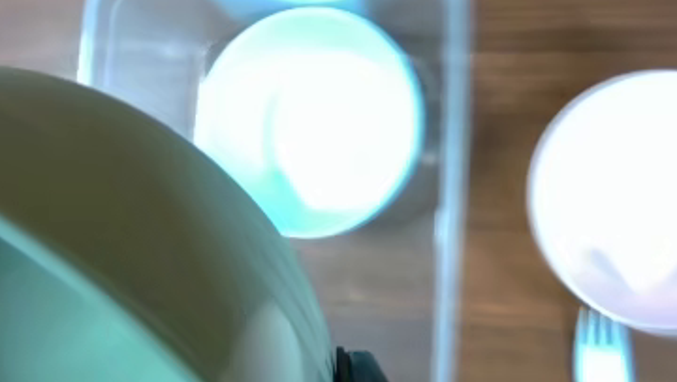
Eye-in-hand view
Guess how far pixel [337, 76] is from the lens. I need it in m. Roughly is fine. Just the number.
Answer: 0.30
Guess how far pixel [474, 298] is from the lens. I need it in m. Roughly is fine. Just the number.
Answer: 0.35
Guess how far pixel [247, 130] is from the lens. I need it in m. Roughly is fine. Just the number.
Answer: 0.32
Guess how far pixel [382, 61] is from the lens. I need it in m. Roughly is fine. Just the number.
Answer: 0.30
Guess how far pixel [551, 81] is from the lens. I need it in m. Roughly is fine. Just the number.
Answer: 0.34
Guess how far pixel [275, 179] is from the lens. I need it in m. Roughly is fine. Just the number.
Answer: 0.32
